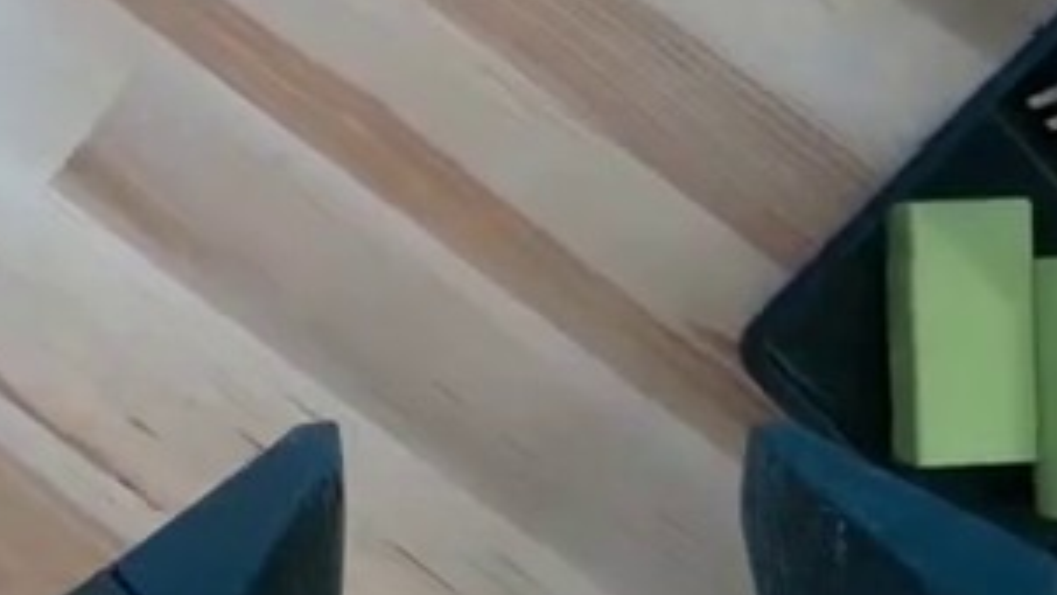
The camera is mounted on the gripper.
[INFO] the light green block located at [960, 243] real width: 32 millimetres
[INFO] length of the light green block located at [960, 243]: 60 millimetres
